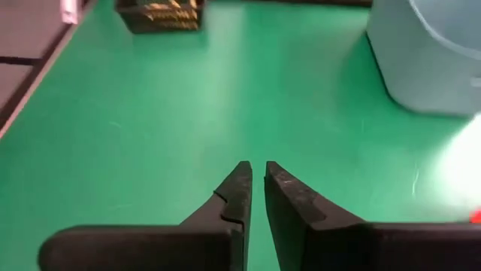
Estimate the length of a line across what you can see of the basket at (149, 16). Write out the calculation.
Physical span: about 13.7 cm
Edges: (121, 16), (201, 16)
Span in the image = 201 - 121 = 80 px
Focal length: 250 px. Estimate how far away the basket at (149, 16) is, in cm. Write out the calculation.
Depth = focal length * physical span / span in the image = 250 * 13.7 / 80 = 42.8 cm
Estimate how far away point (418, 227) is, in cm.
3.8
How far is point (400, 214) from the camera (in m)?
0.283
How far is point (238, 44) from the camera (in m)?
0.447
